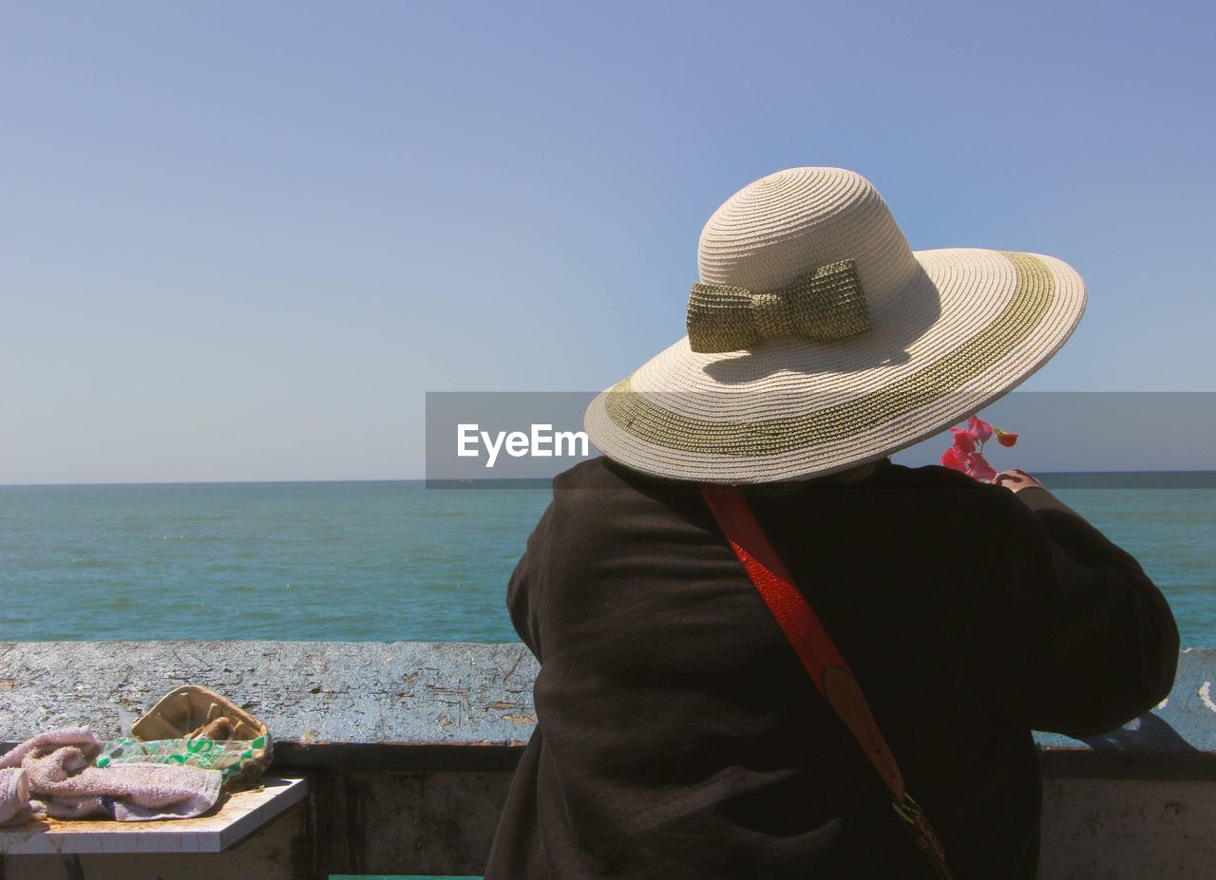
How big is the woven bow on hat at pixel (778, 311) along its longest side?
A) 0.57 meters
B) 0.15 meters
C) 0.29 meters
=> B
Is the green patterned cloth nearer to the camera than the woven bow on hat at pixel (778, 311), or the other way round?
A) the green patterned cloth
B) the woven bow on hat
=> B
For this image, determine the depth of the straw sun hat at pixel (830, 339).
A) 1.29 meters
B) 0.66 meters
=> A
